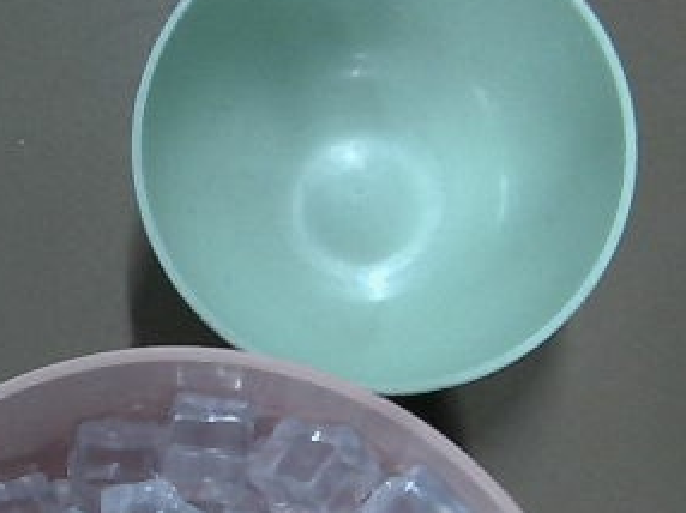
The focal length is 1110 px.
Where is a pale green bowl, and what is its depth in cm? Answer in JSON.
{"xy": [384, 152], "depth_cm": 35.1}
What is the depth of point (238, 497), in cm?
29.3
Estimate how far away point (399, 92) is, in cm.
34.9
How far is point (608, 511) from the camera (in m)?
0.347
